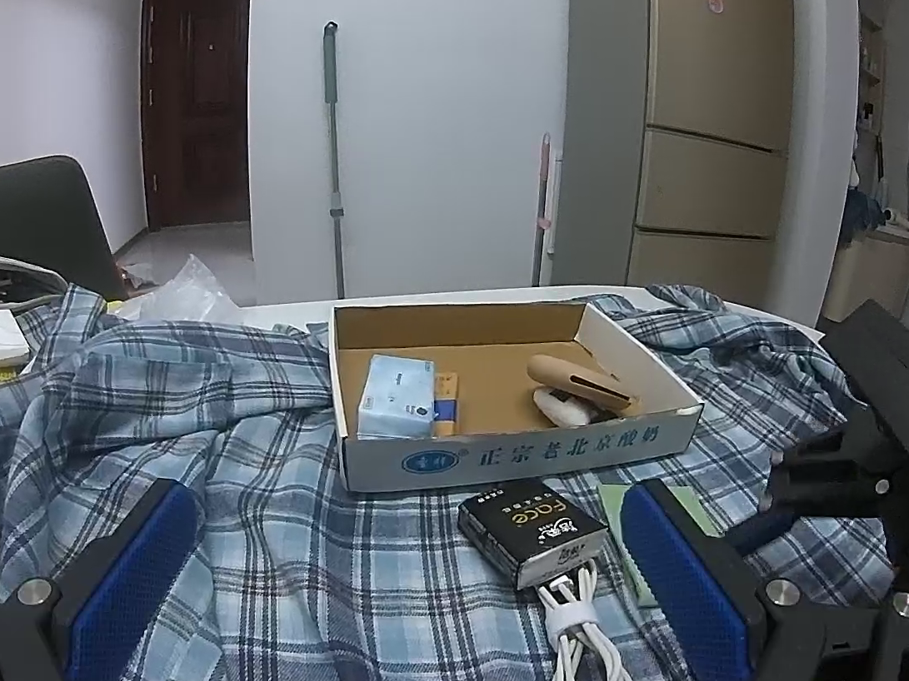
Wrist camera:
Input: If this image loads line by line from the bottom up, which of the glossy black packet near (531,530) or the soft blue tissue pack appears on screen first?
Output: The glossy black packet
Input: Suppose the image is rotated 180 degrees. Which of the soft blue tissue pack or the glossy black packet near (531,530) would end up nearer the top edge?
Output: The glossy black packet
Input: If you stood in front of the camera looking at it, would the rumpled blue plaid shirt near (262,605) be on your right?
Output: Yes
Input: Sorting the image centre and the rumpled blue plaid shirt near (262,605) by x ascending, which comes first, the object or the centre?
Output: The object
